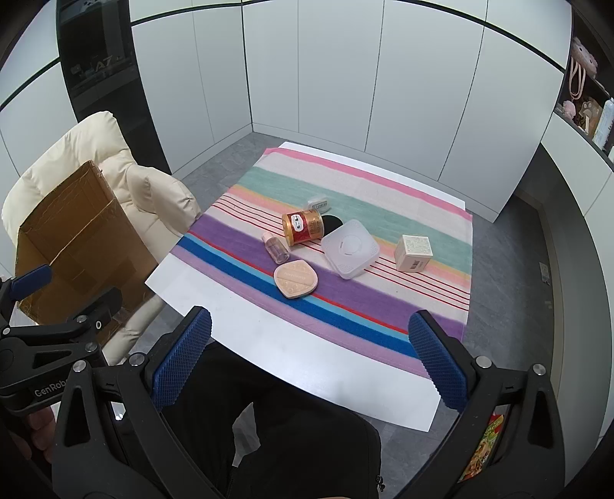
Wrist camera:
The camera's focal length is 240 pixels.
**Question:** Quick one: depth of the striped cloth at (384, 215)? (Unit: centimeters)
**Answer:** 48.0 cm from the camera.

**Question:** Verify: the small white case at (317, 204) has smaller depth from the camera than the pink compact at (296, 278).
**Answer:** No.

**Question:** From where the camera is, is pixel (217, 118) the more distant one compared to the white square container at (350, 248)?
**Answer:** Yes.

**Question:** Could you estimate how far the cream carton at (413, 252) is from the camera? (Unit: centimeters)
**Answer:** About 35.8 cm.

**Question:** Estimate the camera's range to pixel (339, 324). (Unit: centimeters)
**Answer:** Pixel (339, 324) sits about 33.8 cm away.

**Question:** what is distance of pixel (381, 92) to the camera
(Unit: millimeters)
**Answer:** Roughly 998 mm from the viewpoint.

